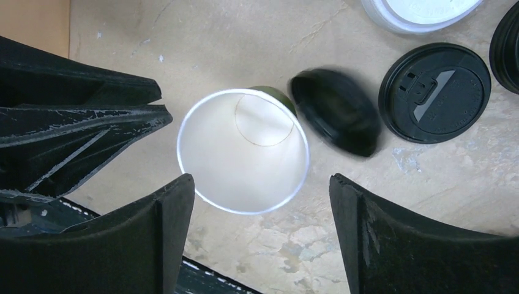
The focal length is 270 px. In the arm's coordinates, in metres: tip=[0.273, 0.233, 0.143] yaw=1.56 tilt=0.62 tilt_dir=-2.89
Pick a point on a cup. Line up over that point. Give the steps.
Cup: at (245, 137)
Spot straight below the gripper: (286, 129)
Error right in the image ≈ -0.043 m
Error up in the image ≈ -0.010 m
Image right, in the arm's axes = (cos(yaw), sin(yaw)) = (cos(1.56), sin(1.56)) = (0.011, 1.000)
Image up, in the arm's axes = (-sin(yaw), cos(yaw)) = (-1.000, 0.011)
Move = error right × image right + error up × image up = -0.043 × (0.011, 1.000) + (-0.010) × (-1.000, 0.011) = (0.010, -0.043) m
Target = tip + move = (0.273, 0.233) + (0.010, -0.043) = (0.283, 0.190) m
Distance to move = √(0.010² + (-0.043)²) = 0.044 m
Lined up before moving (within 0.02 m)? 0.044 ≥ 0.02, so no
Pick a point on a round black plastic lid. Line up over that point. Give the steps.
Round black plastic lid: at (505, 39)
Spot straight below the gripper: (286, 129)
Error right in the image ≈ 0.173 m
Error up in the image ≈ 0.082 m
Image right, in the arm's axes = (cos(yaw), sin(yaw)) = (cos(1.56), sin(1.56)) = (0.011, 1.000)
Image up, in the arm's axes = (-sin(yaw), cos(yaw)) = (-1.000, 0.011)
Move = error right × image right + error up × image up = 0.173 × (0.011, 1.000) + 0.082 × (-1.000, 0.011) = (-0.080, 0.174) m
Target = tip + move = (0.273, 0.233) + (-0.080, 0.174) = (0.193, 0.407) m
Distance to move = √((-0.080)² + 0.174²) = 0.192 m
Lined up before moving (within 0.02 m)? 0.192 ≥ 0.02, so no
